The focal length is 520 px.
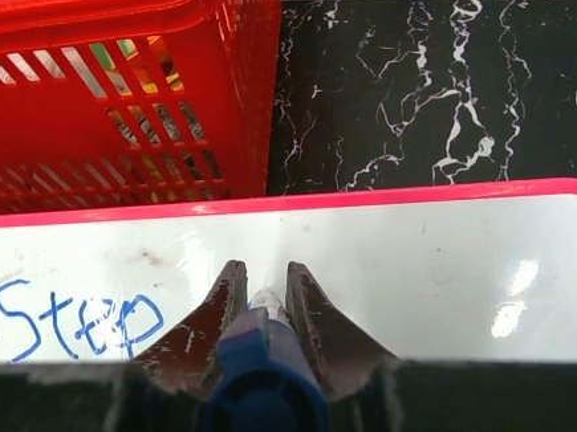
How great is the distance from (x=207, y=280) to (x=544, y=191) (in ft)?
0.44

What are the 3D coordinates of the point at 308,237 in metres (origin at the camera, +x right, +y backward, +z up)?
(0.008, -0.206, -0.009)

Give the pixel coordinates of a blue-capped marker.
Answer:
[261, 416]

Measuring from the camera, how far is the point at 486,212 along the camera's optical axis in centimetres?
19.2

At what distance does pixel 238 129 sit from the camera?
32.0 cm

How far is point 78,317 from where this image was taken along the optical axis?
0.23 meters

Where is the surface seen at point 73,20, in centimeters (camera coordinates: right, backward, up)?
(-9.3, -21.9, 8.4)

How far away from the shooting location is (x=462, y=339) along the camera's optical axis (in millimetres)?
198

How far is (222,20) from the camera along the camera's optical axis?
10.79 inches

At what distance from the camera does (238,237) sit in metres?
0.21

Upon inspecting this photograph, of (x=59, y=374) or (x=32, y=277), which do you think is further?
(x=32, y=277)

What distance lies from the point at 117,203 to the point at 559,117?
36.2 centimetres

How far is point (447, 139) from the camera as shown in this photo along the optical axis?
434 millimetres

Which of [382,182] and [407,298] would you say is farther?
[382,182]

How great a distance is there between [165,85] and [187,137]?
4.9 centimetres

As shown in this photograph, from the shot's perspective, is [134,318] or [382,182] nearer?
[134,318]

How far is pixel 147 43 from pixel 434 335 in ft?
0.61

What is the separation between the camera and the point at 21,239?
232 millimetres
